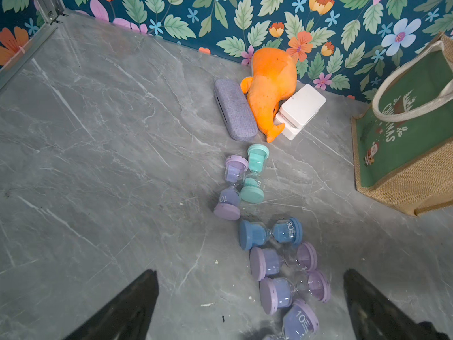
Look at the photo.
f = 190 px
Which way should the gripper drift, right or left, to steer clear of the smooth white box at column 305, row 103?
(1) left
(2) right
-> (1)
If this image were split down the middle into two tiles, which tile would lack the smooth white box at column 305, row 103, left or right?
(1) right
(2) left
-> (2)
